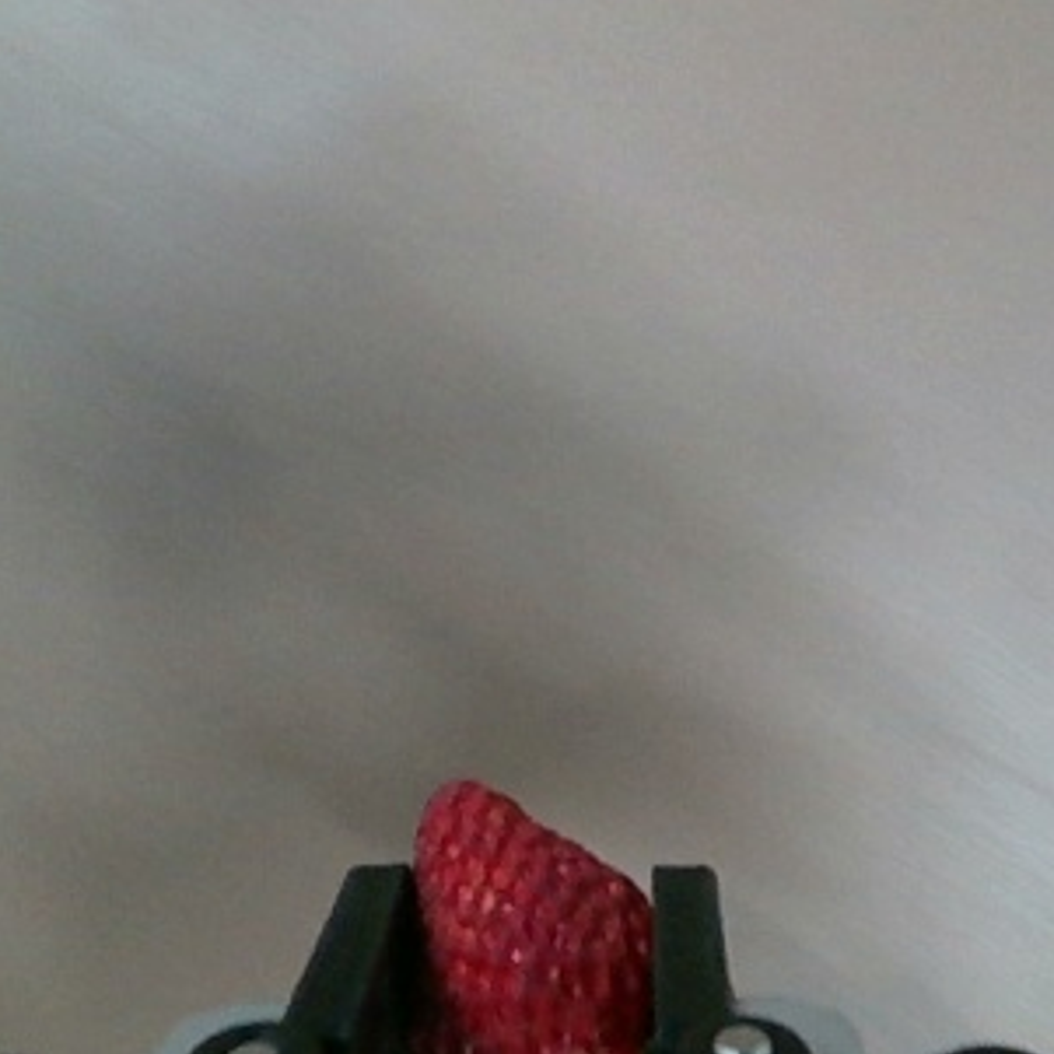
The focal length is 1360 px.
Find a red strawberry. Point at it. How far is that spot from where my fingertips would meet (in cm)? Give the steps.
Where the fingertips would meet: pixel (532, 943), depth ≈ 16.4 cm
Red strawberry: pixel (530, 1048), depth ≈ 13.3 cm
Forward = object depth − fingertip depth = 13.3 − 16.4 = -3.1 cm
Right of the fingertips ≈ 0.2 cm
Down from the fingertips ≈ -0.1 cm
Straight-line distance = √(forward² + right² + down²) = √((-3.1)² + 0.2² + (-0.1)²) = 3.1 cm
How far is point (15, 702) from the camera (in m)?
0.222
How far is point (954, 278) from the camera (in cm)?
21.6
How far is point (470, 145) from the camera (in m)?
0.223
